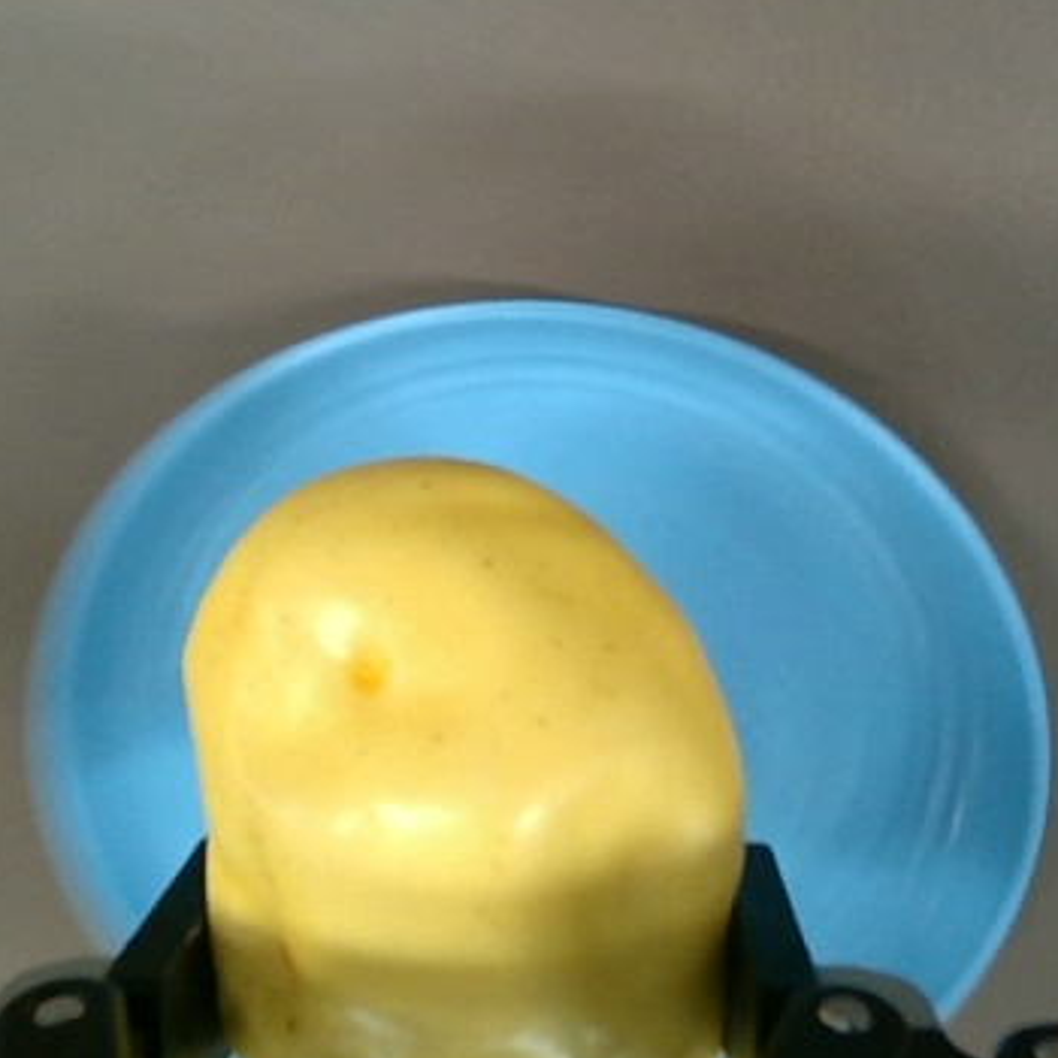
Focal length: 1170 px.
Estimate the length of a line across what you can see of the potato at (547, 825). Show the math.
Actual size ≈ 6.0 cm
Opposite edges: (207, 825), (745, 825)
Size in the image = 745 - 207 = 538 px
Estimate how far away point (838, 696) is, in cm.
22.9
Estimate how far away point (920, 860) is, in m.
0.234
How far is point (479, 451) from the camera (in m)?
0.219
